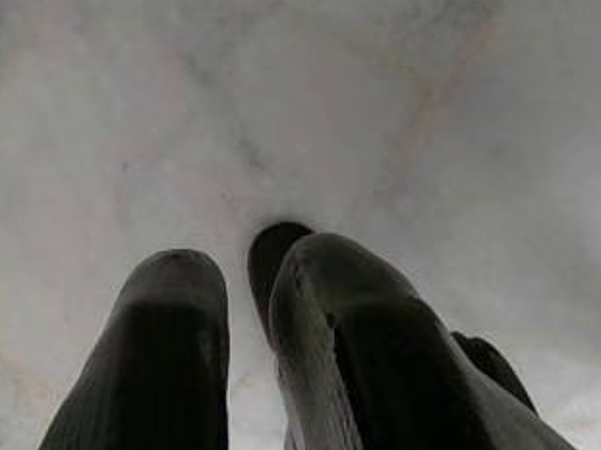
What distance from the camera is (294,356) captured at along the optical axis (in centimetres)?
8.9

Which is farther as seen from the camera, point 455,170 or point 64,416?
point 455,170

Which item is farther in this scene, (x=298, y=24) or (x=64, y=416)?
(x=298, y=24)

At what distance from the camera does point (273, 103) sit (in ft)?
2.182

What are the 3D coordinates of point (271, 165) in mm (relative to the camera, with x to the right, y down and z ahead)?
(-25, -50, 665)

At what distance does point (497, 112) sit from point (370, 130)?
10.4cm

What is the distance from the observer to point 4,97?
2.169 feet

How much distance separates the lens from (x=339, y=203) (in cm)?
66.7

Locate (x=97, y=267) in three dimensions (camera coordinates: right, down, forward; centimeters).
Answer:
(-17.6, 3.8, 66.4)

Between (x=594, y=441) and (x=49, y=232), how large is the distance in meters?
0.485

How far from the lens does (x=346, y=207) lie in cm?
66.7

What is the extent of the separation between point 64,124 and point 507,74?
0.374 metres

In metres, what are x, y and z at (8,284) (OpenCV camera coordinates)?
(-0.255, 0.053, 0.663)

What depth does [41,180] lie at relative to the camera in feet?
2.173

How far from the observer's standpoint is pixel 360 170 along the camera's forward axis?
66.7 cm

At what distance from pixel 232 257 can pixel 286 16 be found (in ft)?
0.686

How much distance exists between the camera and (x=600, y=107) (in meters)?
0.673

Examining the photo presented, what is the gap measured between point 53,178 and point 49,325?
12.8 cm

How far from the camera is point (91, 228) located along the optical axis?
66.3cm
